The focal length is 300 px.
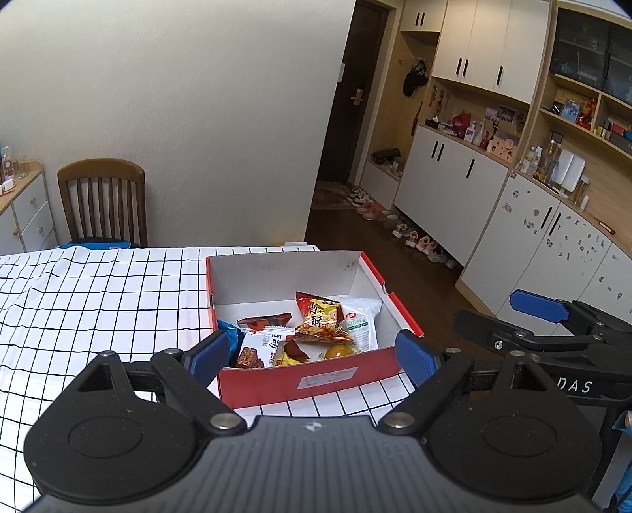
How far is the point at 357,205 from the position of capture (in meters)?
2.807

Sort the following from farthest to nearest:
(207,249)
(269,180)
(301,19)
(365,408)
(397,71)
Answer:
1. (397,71)
2. (269,180)
3. (301,19)
4. (207,249)
5. (365,408)

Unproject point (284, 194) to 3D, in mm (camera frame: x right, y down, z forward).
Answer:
(-135, -328, 1371)

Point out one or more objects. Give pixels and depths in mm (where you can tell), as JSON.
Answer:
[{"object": "checked tablecloth", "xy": [99, 292], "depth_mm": 454}, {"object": "round yellow sweet", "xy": [339, 350]}, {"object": "red cardboard box", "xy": [304, 381], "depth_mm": 352}]

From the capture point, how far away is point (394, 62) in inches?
93.69

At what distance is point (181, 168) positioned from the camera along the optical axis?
3.641ft

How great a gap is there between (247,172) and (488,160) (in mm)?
1561

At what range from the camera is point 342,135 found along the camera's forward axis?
2920 millimetres

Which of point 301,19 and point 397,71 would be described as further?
point 397,71

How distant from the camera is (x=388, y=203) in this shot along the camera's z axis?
8.968 ft

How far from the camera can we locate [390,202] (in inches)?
106.95

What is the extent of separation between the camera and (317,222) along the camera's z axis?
8.137 feet

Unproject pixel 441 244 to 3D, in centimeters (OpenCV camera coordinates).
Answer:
(100.1, -15.0, 216.2)

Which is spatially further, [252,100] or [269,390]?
[252,100]

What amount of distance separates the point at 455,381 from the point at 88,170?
1.321 meters

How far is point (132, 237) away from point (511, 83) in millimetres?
2339

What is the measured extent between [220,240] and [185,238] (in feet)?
0.580

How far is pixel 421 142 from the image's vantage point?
221.1cm
